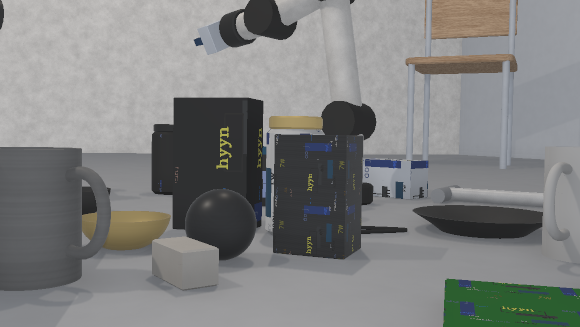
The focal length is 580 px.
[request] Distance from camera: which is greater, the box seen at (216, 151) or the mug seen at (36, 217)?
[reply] box
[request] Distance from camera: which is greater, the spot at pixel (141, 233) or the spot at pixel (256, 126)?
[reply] spot at pixel (256, 126)
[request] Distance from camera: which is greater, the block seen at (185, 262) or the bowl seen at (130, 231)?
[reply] bowl
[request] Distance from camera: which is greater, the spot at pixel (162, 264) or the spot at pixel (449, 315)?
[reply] spot at pixel (162, 264)
